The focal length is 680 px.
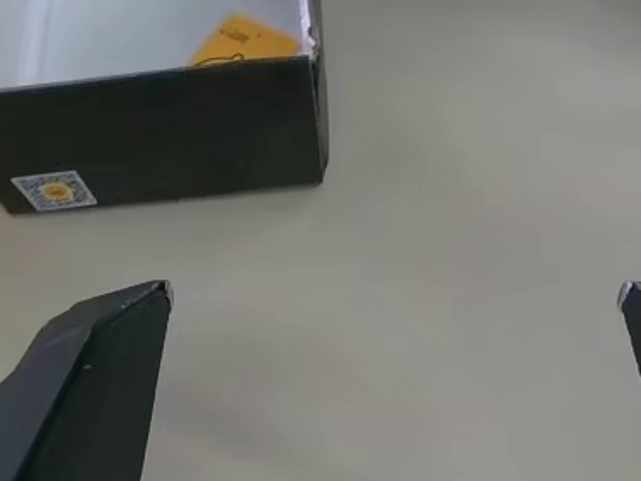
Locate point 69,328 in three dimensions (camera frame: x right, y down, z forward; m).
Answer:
(-0.029, 0.010, 0.080)

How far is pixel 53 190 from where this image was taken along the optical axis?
0.253m

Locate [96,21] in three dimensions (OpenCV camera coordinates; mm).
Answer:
(-99, -96, 304)

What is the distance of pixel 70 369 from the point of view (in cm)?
7.1

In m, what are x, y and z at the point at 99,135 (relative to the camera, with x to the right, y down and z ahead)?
(-0.075, -0.036, 0.234)

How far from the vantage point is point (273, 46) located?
25.3 cm

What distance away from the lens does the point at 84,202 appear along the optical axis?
25.7 centimetres

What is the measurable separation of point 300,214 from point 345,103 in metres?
0.055

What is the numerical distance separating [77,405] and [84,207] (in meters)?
0.202

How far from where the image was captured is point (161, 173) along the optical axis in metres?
0.248

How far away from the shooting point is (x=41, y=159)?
0.242 metres

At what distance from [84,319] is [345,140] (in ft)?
0.640

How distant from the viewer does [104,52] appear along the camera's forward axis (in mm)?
295

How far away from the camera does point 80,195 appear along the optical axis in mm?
255

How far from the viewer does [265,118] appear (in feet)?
0.763
